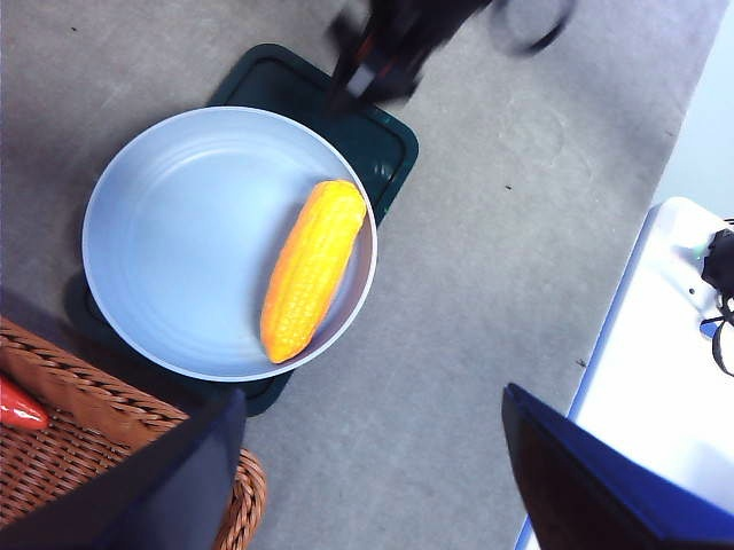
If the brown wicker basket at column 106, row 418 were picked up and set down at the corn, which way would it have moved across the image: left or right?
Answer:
right
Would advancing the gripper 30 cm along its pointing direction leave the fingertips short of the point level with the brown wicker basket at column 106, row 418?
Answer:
no
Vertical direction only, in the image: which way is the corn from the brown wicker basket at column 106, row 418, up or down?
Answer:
up
